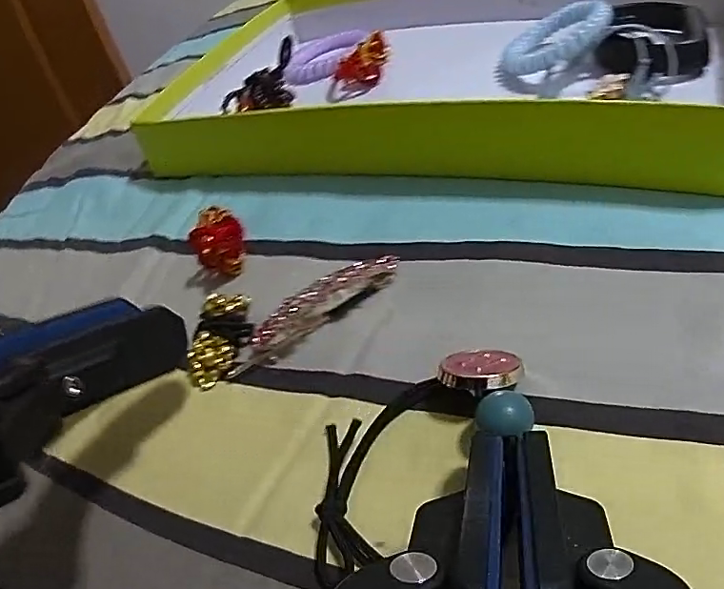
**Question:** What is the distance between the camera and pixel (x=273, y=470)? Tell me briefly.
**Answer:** Roughly 5.9 inches from the viewpoint.

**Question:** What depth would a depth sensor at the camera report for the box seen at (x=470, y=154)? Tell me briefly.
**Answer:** 7.6 inches.

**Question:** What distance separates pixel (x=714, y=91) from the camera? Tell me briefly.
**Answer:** Looks like 7.6 inches.

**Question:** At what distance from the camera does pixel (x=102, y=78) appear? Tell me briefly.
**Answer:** About 39.7 inches.

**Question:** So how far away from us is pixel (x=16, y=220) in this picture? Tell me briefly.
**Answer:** 13.3 inches.

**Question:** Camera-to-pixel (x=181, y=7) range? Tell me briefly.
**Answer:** Roughly 50.1 inches from the viewpoint.

